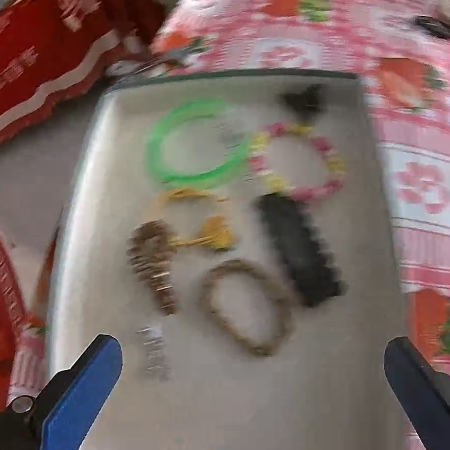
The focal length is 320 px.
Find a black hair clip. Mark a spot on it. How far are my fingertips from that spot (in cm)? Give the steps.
Where the fingertips would meet: at (251, 329), depth ≈ 13.1 cm
Black hair clip: at (300, 251), depth ≈ 19.6 cm
Ahead = object depth − fingertip depth = 19.6 − 13.1 = 6.5 cm
Right of the fingertips ≈ 3.1 cm
Down from the fingertips ≈ -3.2 cm
Distance = √(ahead² + right² + down²) = √(6.5² + 3.1² + (-3.2)²) = 7.9 cm
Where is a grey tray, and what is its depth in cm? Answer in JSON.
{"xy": [381, 256], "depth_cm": 18.6}
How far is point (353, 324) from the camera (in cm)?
18.5
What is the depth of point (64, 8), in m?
0.567
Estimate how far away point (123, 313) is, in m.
0.195
